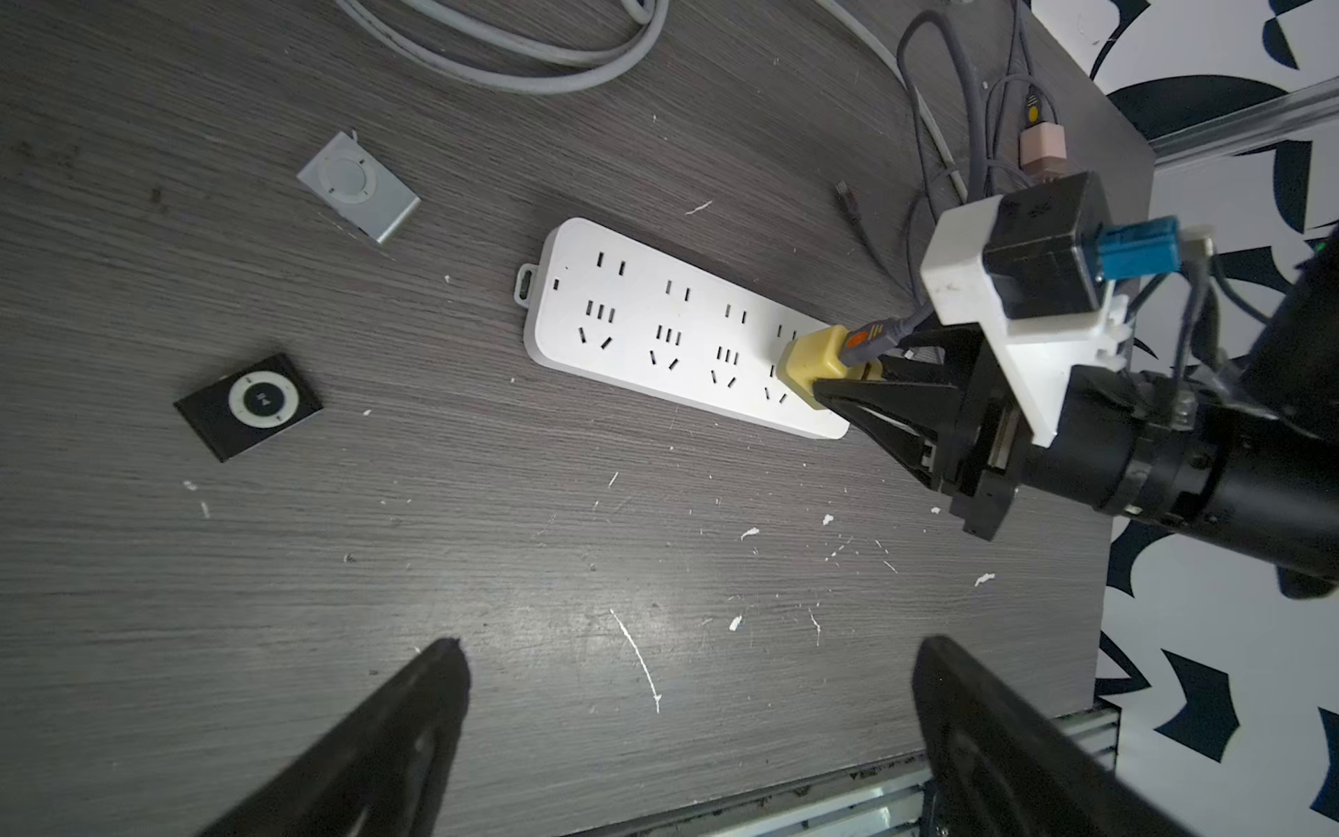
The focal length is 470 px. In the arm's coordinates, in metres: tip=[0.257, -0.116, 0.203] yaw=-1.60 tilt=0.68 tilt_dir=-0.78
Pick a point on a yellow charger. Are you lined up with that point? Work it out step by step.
Yellow charger: pixel (808, 358)
Going straight down, the gripper lands at: (518, 503)
Error right in the image ~ 0.142 m
Error up in the image ~ 0.075 m
Image right, in the arm's axes = (cos(yaw), sin(yaw)) = (cos(-1.60), sin(-1.60)) = (-0.029, -1.000)
Image up, in the arm's axes = (-sin(yaw), cos(yaw)) = (1.000, -0.029)
Move = error right * image right + error up * image up = 0.142 * (-0.029, -1.000) + 0.075 * (1.000, -0.029) = (0.071, -0.144) m
New position = tip + move = (0.257, -0.116) + (0.071, -0.144) = (0.328, -0.260) m
Length of the move = sqrt(0.071**2 + (-0.144)**2) = 0.161 m
Lined up (within 0.02 m)? 0.161 >= 0.02, so no
